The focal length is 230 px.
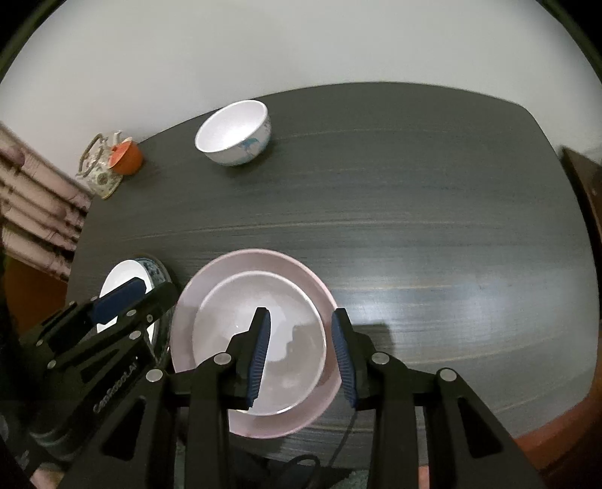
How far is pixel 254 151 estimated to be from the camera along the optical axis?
274 millimetres

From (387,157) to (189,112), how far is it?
42.8 cm

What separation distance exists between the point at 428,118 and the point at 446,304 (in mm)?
278

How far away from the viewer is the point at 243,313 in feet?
0.57

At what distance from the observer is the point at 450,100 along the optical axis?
28.1 centimetres

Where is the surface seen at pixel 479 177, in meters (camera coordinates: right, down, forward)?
(0.233, -0.102, 0.225)

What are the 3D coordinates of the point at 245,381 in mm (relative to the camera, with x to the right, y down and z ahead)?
(-20, 44, 71)

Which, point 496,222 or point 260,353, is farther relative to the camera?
point 496,222

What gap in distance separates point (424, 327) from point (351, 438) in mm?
129

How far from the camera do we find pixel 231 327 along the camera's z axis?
0.17 metres

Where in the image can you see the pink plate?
(320, 391)

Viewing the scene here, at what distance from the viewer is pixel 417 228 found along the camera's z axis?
0.23m

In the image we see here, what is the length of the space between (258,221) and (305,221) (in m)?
0.06

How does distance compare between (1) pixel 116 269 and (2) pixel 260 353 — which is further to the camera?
(1) pixel 116 269

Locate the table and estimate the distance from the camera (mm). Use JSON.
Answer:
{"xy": [414, 188], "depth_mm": 241}

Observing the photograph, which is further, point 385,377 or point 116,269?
point 116,269

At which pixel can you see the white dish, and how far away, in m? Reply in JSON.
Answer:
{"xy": [288, 313], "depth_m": 0.166}

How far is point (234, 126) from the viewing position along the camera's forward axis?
0.31 m

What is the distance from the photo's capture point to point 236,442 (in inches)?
7.41

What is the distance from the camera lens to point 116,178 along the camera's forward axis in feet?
1.32
